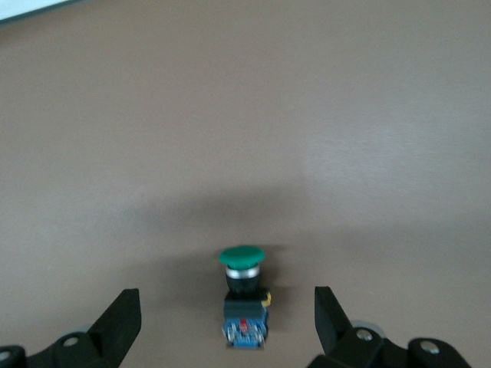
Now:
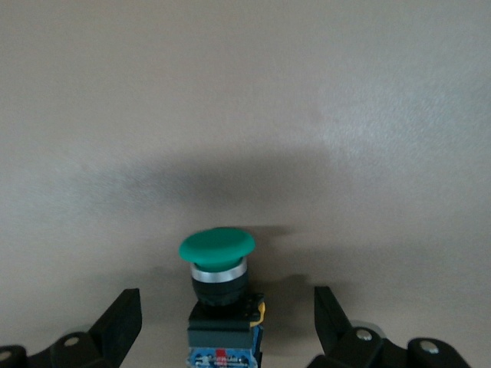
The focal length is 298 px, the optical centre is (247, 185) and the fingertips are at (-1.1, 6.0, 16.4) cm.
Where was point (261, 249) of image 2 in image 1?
[269, 259]
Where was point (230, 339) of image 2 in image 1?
[251, 313]
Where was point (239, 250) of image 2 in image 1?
[255, 258]
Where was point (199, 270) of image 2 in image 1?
[230, 270]
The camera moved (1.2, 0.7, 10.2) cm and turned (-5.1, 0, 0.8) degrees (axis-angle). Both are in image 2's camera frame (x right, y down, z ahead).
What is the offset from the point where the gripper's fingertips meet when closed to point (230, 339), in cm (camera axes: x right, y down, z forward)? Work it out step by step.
Match in image 1: (251, 313)
Lens distortion: small
Without the rotation = (251, 313) rotated by (5.1, 0, -0.8) degrees = (252, 283)
Disparity in y = 283 - 339 = -56 px
Pixels from centre = 283 - 185 = 98 px
Depth = (focal length * move down - pixels from centre * move ahead) / disparity = (298 * 0.7 - 98 * 10.2) / (-56) = (208.6 - 999.6) / (-56) = -791 / (-56) = 14.1 cm
Right of the camera = (x - centre x) * depth / focal length = (230 - 247) * 14.1 / 298 = -0.8 cm
Down from the camera = (y - centre y) * depth / focal length = (339 - 185) * 14.1 / 298 = 7.3 cm
Offset = (right, down, depth) - fingertips = (-0.8, 7.3, 14.1) - (-1.1, 6.0, 16.4) = (0.3, 1.3, -2.3) cm
Between the fingers? maybe
